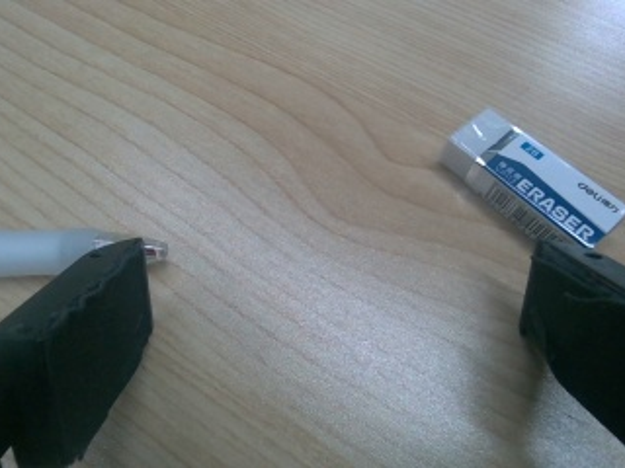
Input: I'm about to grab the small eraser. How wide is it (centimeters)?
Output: about 2.0 cm
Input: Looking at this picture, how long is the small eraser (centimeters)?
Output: about 4.3 cm
